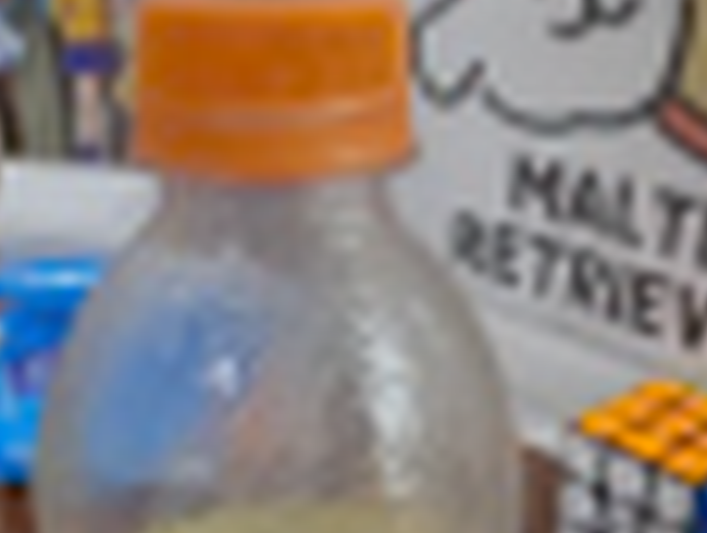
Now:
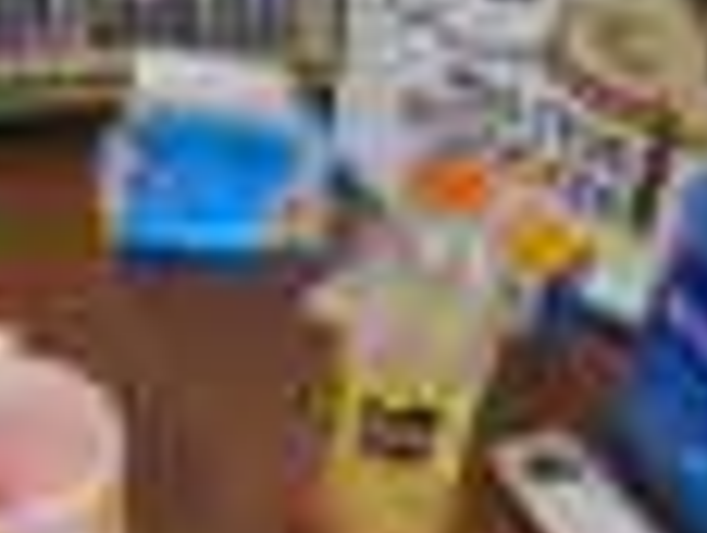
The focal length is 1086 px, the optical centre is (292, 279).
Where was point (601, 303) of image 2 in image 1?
out of view
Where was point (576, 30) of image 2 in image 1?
out of view
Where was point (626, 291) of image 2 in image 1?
out of view
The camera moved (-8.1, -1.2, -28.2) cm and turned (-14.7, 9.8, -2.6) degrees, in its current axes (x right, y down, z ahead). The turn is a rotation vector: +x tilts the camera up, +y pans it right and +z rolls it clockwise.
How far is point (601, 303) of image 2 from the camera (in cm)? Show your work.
Same point in image 1: out of view, so can't triangulate
Estimated depth ≈ 67.2 cm
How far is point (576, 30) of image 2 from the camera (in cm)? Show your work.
Same point in image 1: out of view, so can't triangulate
Estimated depth ≈ 61.6 cm
